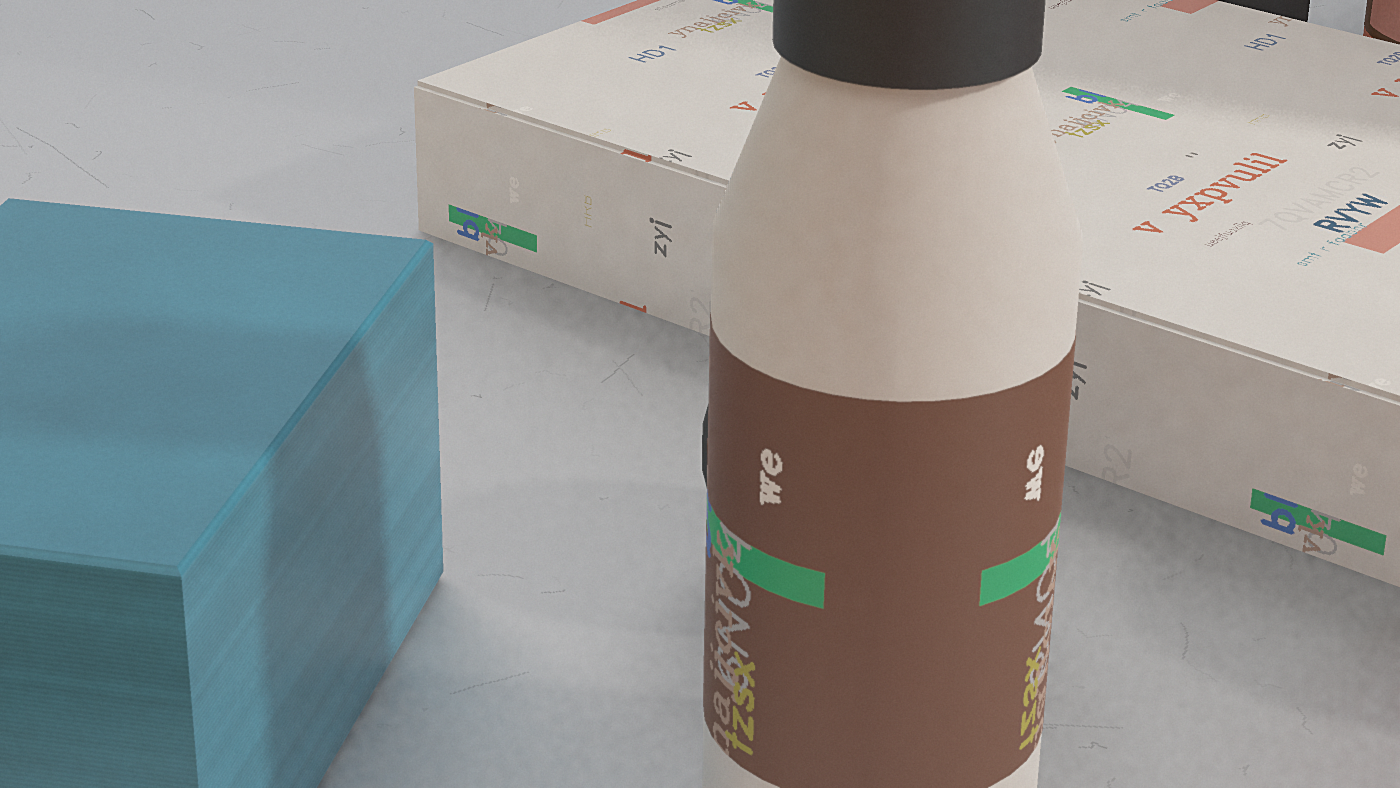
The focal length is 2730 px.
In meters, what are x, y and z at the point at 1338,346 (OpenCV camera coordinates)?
(0.095, -0.007, 0.407)

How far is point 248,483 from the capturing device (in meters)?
0.314

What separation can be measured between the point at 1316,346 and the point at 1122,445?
3.6cm

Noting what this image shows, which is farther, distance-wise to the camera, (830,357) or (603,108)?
(603,108)

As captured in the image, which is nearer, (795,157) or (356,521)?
(795,157)

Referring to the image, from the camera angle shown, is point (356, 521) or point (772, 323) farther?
point (356, 521)

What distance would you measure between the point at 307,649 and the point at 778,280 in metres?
0.084

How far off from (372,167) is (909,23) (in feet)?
0.887

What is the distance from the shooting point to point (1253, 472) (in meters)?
0.412

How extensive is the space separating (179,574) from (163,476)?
0.022 m

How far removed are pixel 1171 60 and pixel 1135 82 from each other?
0.015 m

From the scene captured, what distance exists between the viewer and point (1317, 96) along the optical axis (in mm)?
503

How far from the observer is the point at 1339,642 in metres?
0.388

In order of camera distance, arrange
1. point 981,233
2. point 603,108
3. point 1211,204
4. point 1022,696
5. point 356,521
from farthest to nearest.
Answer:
point 603,108 > point 1211,204 > point 356,521 > point 1022,696 > point 981,233

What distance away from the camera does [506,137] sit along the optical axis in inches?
19.35

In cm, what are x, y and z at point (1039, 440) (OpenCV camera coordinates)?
(3.9, 0.5, 31.1)

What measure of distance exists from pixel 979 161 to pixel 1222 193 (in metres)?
0.175

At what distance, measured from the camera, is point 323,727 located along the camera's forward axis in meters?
0.351

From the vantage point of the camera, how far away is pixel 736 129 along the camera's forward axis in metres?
0.483

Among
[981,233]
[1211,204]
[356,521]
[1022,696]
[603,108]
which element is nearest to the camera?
[981,233]

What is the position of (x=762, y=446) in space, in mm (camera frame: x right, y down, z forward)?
(7, 6, 310)

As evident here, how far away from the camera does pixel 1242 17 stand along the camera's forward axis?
54.2 centimetres

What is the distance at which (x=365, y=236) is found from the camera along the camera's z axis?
37.7 centimetres
